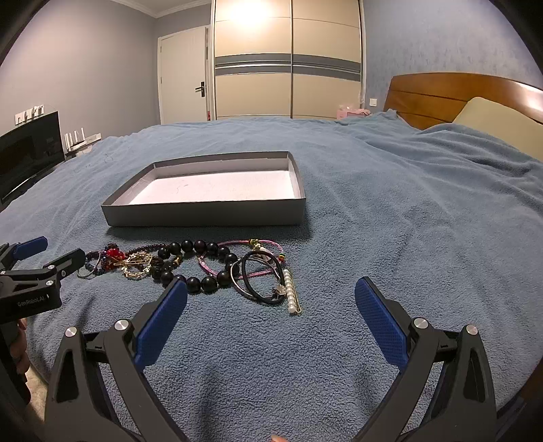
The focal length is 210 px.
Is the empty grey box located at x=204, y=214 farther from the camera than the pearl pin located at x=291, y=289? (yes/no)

Yes

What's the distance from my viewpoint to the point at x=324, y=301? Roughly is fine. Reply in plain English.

In this image, the depth of the point at x=324, y=301 is roughly 17 centimeters.

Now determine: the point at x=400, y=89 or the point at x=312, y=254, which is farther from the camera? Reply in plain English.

When the point at x=400, y=89 and the point at x=312, y=254 are compared by camera distance, the farther is the point at x=400, y=89.

